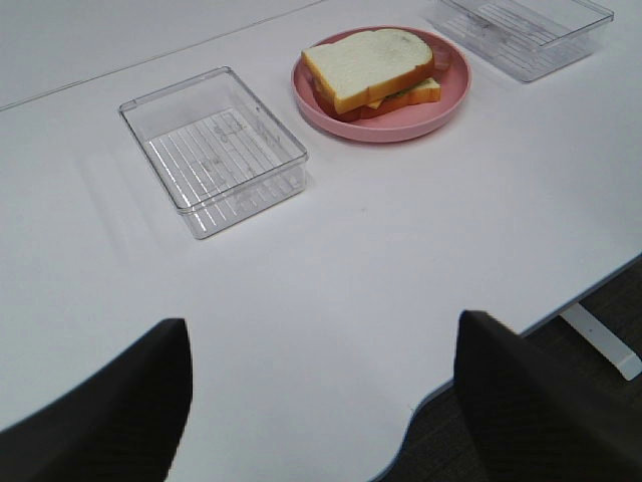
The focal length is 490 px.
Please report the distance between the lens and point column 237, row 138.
56.7 cm.

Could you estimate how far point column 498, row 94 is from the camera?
59.4 cm.

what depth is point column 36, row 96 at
64.6 cm.

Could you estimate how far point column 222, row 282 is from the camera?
43.7 cm.

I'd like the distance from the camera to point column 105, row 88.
64.8 cm.

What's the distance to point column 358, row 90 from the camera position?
53.1 cm.

